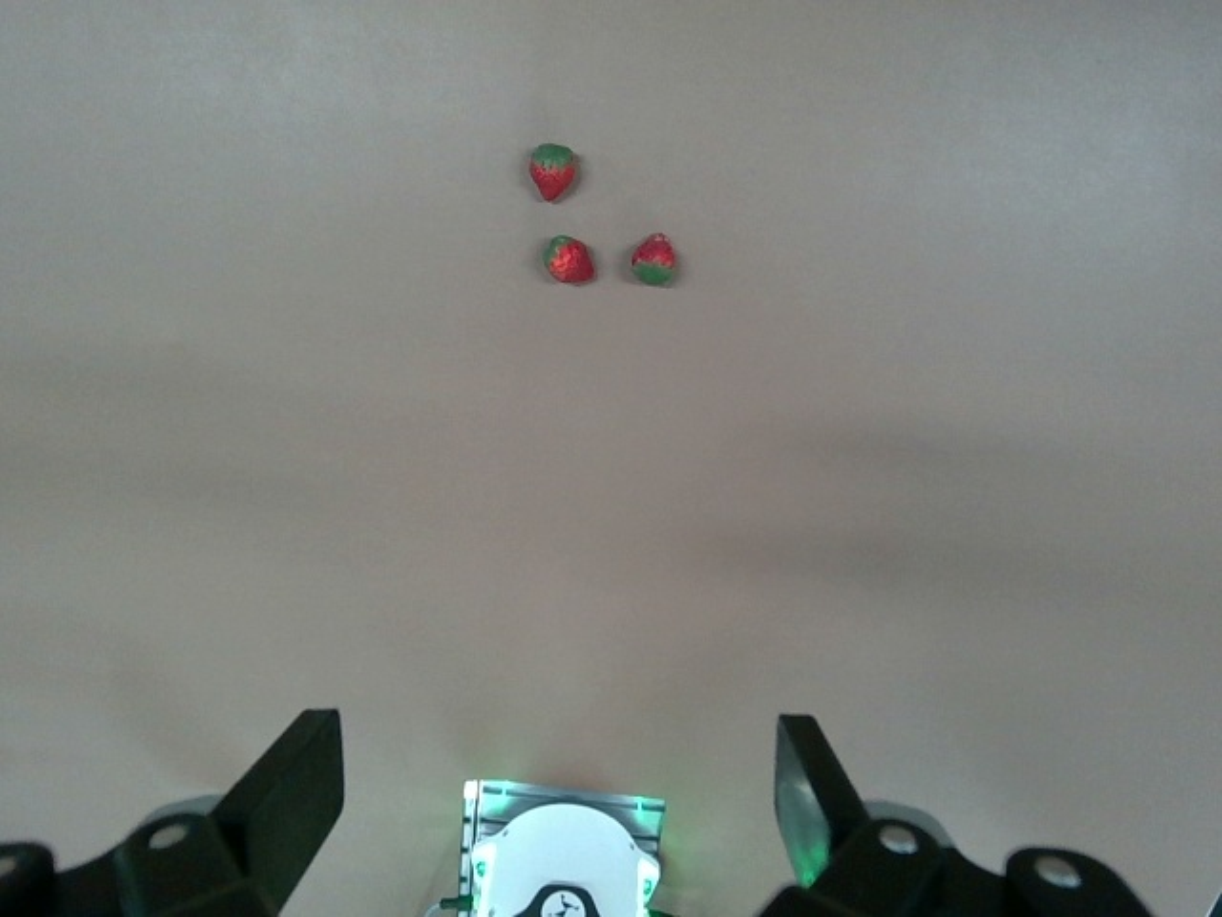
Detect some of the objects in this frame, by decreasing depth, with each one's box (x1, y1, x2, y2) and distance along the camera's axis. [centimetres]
red strawberry: [542, 235, 596, 285]; 53.8 cm
red strawberry: [630, 233, 676, 287]; 53.5 cm
red strawberry: [529, 143, 577, 203]; 51.8 cm

